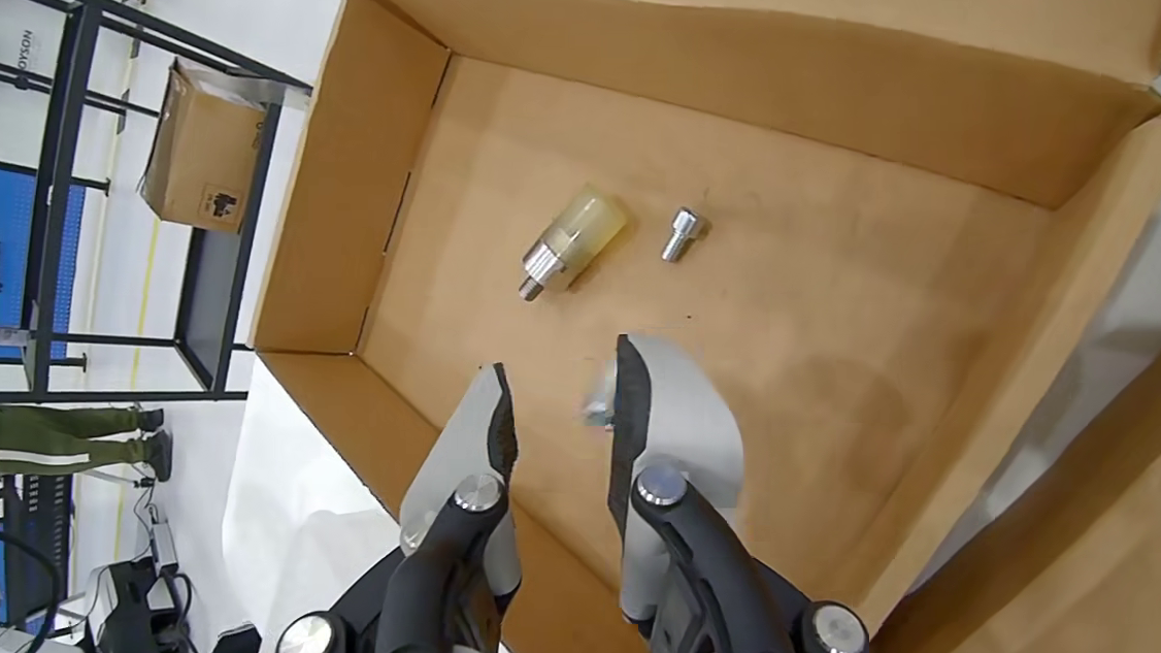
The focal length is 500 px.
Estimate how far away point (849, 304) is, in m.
0.177
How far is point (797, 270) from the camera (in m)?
0.187
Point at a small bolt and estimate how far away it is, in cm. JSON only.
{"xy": [686, 234], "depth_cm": 20.4}
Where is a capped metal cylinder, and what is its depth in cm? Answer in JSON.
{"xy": [574, 238], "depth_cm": 22.6}
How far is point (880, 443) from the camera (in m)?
0.169
